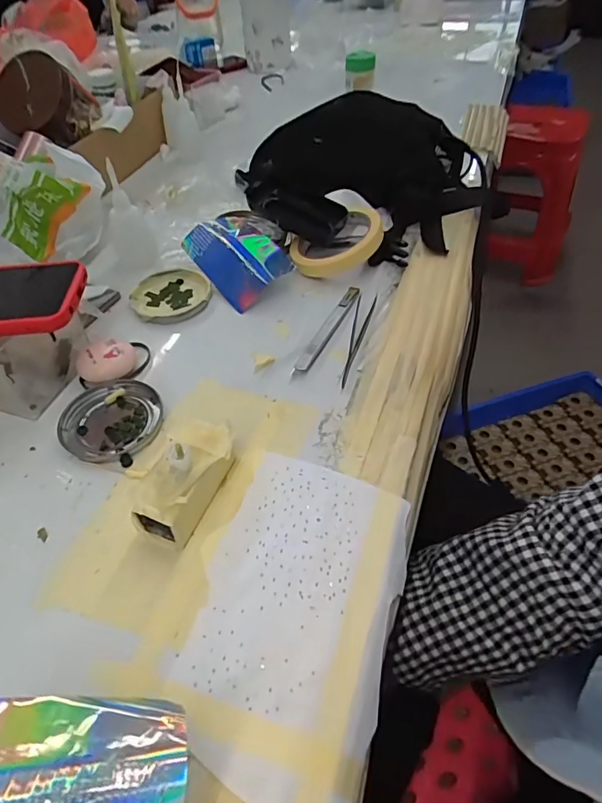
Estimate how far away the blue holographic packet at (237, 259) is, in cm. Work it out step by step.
Edges: (192, 228), (258, 299)
Actual span across the line of sight: about 10.2 cm
Span in the image = sqrt((258 - 192)^2 + (299 - 228)^2) = 97 px
Focal length: about 480 px
Depth = focal length * actual span / span in the image = 480 * 10.2 / 97 = 50.5 cm
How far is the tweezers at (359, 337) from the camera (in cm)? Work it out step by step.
Edges: (376, 295), (341, 387)
Actual span across the line of sight: about 8.8 cm
Span in the image = sqrt((376 - 341)^2 + (387 - 295)^2) = 98 px
Depth = focal length * actual span / span in the image = 480 * 8.8 / 98 = 43.1 cm
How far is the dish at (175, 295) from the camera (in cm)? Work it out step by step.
Edges: (129, 302), (211, 288)
Actual span across the line of sight: about 8.4 cm
Span in the image = sqrt((211 - 129)^2 + (302 - 288)^2) = 83 px
Depth = focal length * actual span / span in the image = 480 * 8.4 / 83 = 48.6 cm
